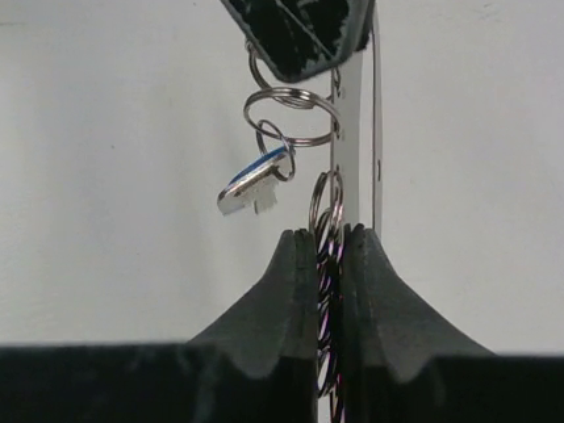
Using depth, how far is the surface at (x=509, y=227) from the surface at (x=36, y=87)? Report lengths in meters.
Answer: 0.370 m
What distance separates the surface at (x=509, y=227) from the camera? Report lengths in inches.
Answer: 17.9 in
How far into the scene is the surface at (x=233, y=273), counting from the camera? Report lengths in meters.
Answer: 0.380 m
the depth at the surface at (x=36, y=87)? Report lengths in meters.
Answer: 0.390 m
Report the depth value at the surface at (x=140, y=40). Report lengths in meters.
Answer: 0.425 m
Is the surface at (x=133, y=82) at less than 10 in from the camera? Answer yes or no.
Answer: no
